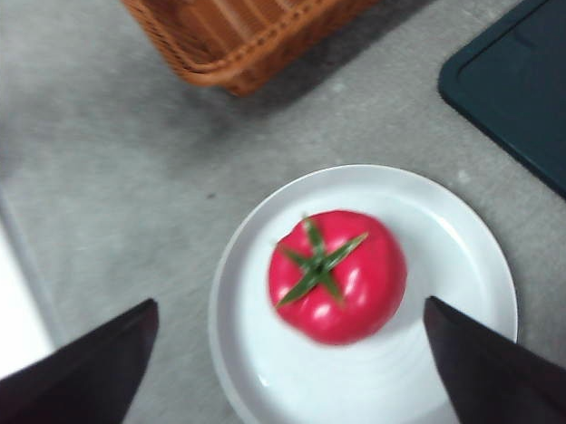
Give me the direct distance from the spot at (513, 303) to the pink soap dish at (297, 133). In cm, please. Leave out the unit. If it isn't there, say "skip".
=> skip
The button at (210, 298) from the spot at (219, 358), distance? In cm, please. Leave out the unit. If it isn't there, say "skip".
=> skip
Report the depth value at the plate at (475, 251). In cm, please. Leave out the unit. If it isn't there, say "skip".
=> 25.5
